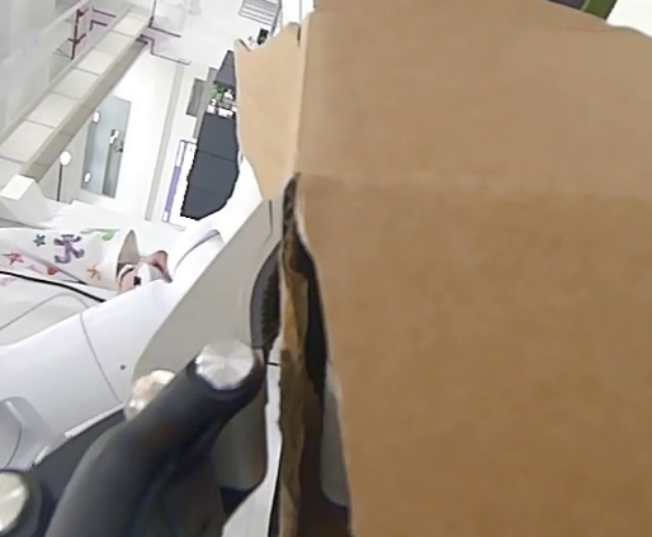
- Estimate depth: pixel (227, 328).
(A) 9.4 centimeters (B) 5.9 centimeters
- A
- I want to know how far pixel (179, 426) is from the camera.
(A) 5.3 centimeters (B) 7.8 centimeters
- B
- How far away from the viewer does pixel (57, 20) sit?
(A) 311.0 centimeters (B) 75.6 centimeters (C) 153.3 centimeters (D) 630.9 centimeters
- D
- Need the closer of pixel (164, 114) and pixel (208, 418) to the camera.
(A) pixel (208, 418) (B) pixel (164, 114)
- A
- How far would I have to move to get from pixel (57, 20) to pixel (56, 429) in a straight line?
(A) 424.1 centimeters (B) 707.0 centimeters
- B
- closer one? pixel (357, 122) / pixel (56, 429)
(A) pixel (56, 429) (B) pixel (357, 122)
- B
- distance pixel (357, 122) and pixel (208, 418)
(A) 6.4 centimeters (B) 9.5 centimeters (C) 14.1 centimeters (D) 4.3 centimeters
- D
